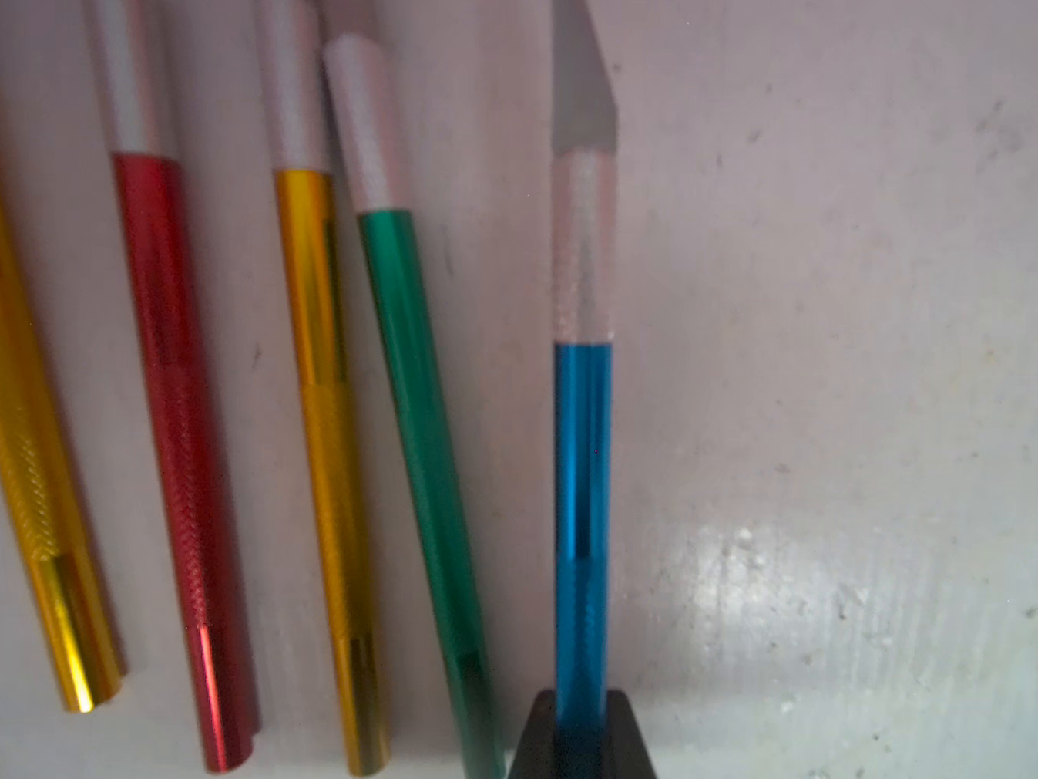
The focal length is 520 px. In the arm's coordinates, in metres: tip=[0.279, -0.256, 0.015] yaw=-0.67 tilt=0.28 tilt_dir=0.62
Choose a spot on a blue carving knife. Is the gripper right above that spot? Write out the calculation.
Blue carving knife: at (580, 496)
Spot straight below the gripper: (575, 722)
Offset right in the image ≈ 0.000 m
Offset up in the image ≈ 0.046 m
Image right, in the arm's axes = (cos(yaw), sin(yaw)) = (cos(-0.67), sin(-0.67)) = (0.784, -0.621)
Image up, in the arm's axes = (-sin(yaw), cos(yaw)) = (0.621, 0.784)
Move = offset right · image right + offset up · image up = 0.000 · (0.784, -0.621) + 0.046 · (0.621, 0.784) = (0.029, 0.036) m
Goal = tip + move = (0.279, -0.256) + (0.029, 0.036) = (0.308, -0.220) m
Distance to move = √(0.029² + 0.036²) = 0.046 m
Lined up (within 0.02 m)? 0.046 ≥ 0.02, so no
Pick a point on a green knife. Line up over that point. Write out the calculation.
Green knife: at (428, 473)
Spot straight below the gripper: (575, 722)
Offset right in the image ≈ -0.023 m
Offset up in the image ≈ 0.047 m
Image right, in the arm's axes = (cos(yaw), sin(yaw)) = (cos(-0.67), sin(-0.67)) = (0.784, -0.621)
Image up, in the arm's axes = (-sin(yaw), cos(yaw)) = (0.621, 0.784)
Move = offset right · image right + offset up · image up = -0.023 · (0.784, -0.621) + 0.047 · (0.621, 0.784) = (0.011, 0.051) m
Goal = tip + move = (0.279, -0.256) + (0.011, 0.051) = (0.290, -0.205) m
Distance to move = √(0.011² + 0.051²) = 0.052 m
Lined up before moving (within 0.02 m)? 0.052 ≥ 0.02, so no
